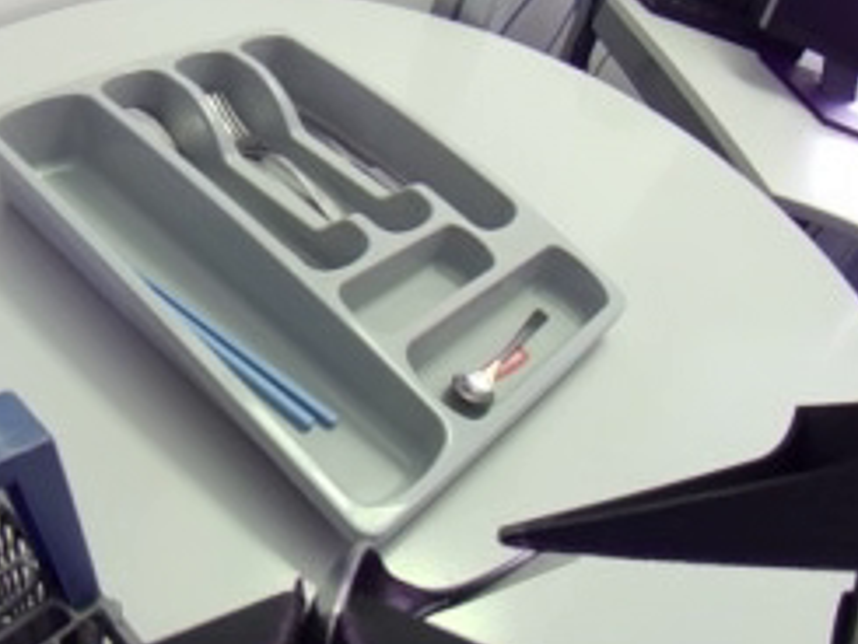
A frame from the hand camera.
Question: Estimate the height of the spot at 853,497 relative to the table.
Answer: 25.8 cm

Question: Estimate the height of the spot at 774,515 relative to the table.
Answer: 24.6 cm

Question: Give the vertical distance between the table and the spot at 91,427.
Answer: 0.0 cm

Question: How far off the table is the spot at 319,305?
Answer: 4.1 cm

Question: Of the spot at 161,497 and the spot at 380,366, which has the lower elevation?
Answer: The spot at 161,497

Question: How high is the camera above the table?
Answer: 33.6 cm

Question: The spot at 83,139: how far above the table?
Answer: 2.5 cm

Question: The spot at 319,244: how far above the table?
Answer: 2.1 cm

